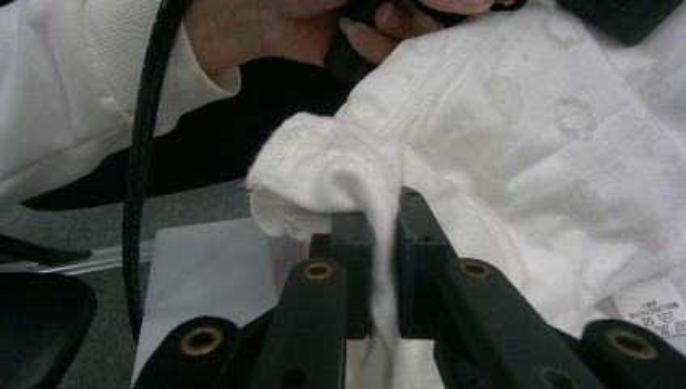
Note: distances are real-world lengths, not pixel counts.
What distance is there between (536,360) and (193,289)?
29.2 centimetres

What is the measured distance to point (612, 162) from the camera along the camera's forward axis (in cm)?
14.8

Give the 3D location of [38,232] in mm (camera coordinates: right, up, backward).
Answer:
(-1037, -128, -1189)

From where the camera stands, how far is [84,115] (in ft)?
0.62

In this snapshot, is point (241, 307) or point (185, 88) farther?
point (241, 307)

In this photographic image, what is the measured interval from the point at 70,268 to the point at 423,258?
52.39 inches

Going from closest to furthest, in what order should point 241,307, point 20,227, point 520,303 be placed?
point 520,303 < point 241,307 < point 20,227

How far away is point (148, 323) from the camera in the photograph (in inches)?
10.56

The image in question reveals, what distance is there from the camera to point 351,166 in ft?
0.32

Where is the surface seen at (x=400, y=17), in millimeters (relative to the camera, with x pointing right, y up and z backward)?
(29, 86, -169)

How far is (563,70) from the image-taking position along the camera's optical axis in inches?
6.04

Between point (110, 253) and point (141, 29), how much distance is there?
1.18m

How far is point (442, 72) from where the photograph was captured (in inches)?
5.94

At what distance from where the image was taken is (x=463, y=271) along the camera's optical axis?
0.07 meters

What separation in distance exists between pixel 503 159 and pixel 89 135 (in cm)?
22.0

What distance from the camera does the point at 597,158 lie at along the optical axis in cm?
14.9

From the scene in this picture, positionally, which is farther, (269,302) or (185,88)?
(269,302)

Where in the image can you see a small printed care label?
(651, 312)
